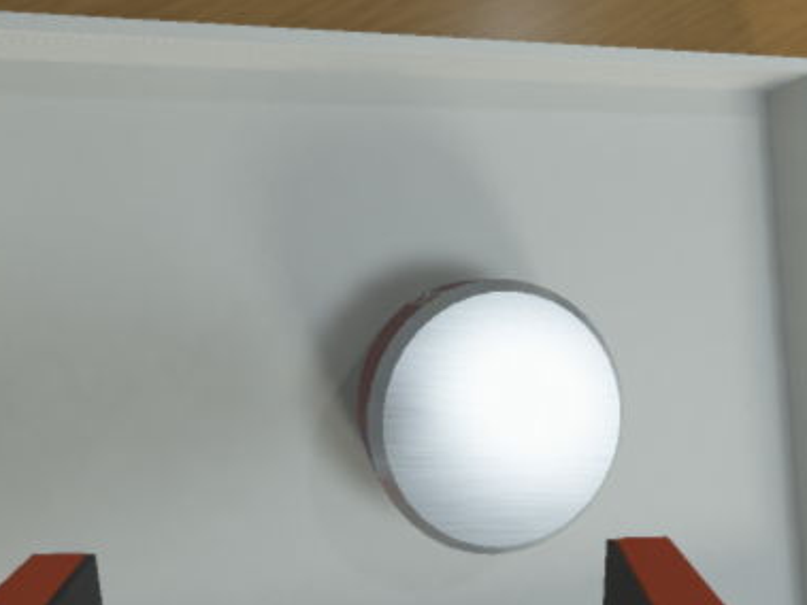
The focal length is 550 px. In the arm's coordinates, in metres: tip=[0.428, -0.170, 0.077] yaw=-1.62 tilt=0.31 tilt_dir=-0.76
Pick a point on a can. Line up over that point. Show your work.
Can: at (490, 414)
Spot straight below the gripper: (323, 438)
Gap right in the image ≈ 0.048 m
Gap up in the image ≈ 0.013 m
Image right, in the arm's axes = (cos(yaw), sin(yaw)) = (cos(-1.62), sin(-1.62)) = (-0.049, -0.999)
Image up, in the arm's axes = (-sin(yaw), cos(yaw)) = (0.999, -0.049)
Move = gap right × image right + gap up × image up = 0.048 × (-0.049, -0.999) + 0.013 × (0.999, -0.049) = (0.011, -0.049) m
New position = tip + move = (0.428, -0.170) + (0.011, -0.049) = (0.439, -0.219) m
Distance to move = √(0.011² + (-0.049)²) = 0.050 m
Lined up before the move (within 0.02 m)? 0.050 ≥ 0.02, so no
